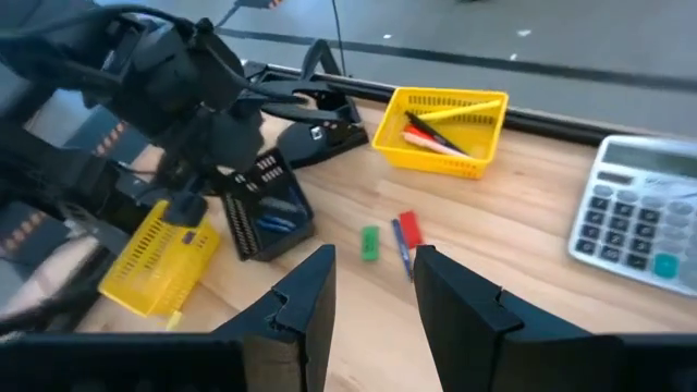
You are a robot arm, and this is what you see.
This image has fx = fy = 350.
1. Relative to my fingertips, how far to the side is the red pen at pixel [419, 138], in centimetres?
right by 9.5
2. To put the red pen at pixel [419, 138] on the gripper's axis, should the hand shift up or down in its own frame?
down
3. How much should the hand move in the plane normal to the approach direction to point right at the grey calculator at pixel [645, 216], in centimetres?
right by 29.6, then down by 8.7
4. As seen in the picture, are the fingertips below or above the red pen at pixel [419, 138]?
below
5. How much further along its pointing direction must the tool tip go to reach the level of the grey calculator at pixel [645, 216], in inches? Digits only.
9.2
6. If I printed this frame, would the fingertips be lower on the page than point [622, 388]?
no
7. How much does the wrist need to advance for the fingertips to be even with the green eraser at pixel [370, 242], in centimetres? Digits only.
31.4
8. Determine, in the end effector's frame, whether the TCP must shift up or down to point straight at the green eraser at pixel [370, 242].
down
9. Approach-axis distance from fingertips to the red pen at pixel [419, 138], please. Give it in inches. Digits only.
16.0
